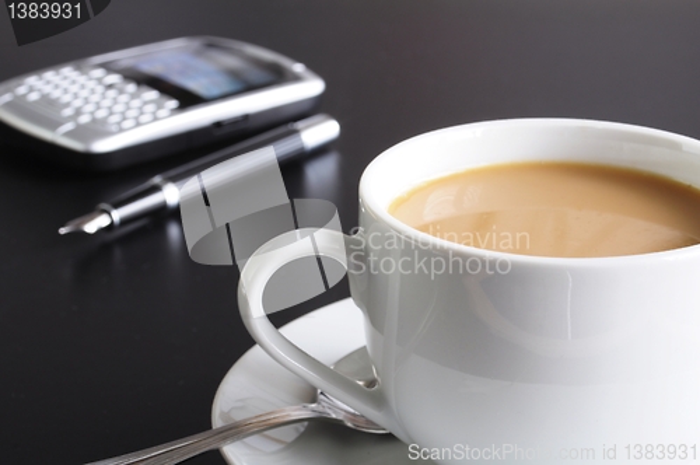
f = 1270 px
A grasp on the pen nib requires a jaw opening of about 0.6 centimeters.
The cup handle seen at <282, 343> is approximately 2.7 centimeters in width.
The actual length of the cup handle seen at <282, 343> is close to 5.0 centimeters.
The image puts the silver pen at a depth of 41.9 centimeters.
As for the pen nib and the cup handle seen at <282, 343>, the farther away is the pen nib.
